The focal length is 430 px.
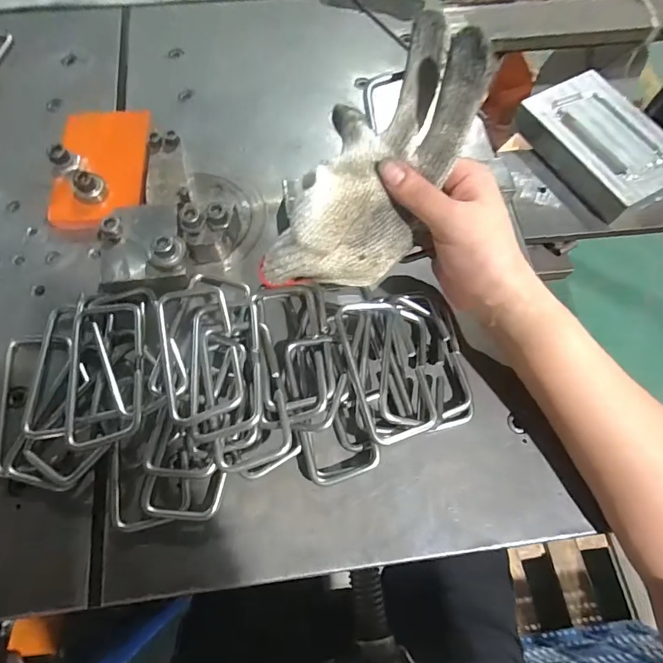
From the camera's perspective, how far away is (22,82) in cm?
44.3

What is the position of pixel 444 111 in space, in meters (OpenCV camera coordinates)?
(0.065, -0.127, 0.258)

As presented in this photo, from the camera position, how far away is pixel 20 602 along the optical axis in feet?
0.845

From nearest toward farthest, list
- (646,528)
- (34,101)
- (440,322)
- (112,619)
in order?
(646,528), (440,322), (34,101), (112,619)

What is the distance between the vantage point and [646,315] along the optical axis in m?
1.212

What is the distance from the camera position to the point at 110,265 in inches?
12.89

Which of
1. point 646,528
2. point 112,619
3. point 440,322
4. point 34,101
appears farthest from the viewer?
point 112,619

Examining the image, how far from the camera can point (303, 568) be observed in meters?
0.271

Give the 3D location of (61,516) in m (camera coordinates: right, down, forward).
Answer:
(-0.185, 0.127, 0.280)

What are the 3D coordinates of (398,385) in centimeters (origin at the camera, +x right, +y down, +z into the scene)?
(4.9, 4.1, 31.5)

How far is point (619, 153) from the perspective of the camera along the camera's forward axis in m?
0.402

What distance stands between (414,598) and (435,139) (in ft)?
1.535

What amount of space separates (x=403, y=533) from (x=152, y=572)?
0.168 m

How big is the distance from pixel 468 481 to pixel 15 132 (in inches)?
20.26

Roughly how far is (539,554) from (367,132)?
3.448 ft

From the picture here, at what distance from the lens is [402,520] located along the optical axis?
0.929 ft

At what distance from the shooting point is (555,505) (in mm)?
295

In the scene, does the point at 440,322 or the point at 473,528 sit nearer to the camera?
the point at 473,528

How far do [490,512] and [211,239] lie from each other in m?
0.291

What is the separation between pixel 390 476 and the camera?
0.967 feet

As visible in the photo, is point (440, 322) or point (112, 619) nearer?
point (440, 322)

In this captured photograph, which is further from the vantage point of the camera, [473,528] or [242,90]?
[242,90]

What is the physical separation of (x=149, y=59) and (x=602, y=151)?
1.515 ft
